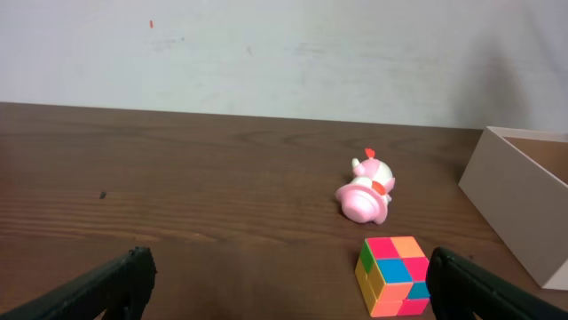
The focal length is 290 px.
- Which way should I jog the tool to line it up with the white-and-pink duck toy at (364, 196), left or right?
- Right.
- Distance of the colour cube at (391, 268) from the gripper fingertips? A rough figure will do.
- 18 centimetres.
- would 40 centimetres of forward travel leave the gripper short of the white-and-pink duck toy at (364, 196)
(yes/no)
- No.
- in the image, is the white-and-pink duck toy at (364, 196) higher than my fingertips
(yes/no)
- Yes.
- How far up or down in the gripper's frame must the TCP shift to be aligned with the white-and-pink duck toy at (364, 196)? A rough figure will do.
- Down: 12 centimetres.
